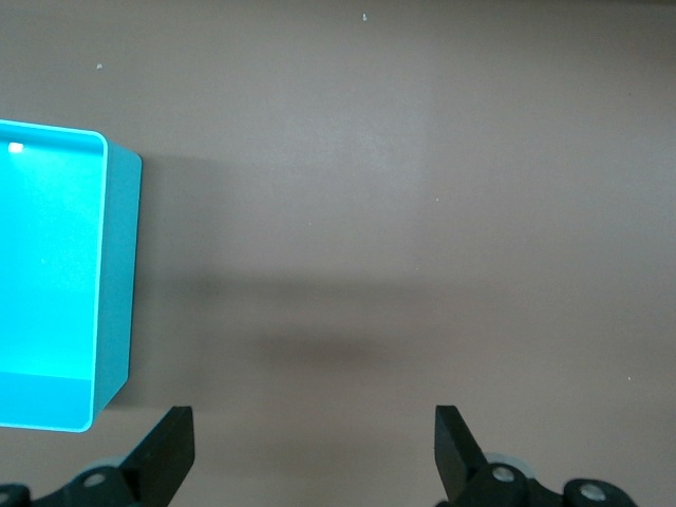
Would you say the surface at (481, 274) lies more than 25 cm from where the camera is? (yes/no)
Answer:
yes
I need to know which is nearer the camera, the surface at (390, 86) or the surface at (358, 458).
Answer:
the surface at (390, 86)
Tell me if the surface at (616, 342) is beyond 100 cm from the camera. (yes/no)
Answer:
no
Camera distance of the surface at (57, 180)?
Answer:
approximately 48.7 cm
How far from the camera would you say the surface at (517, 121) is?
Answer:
approximately 50.0 cm
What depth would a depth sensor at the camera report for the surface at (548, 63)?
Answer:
approximately 49.1 cm
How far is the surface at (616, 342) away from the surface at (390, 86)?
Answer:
approximately 45.7 cm
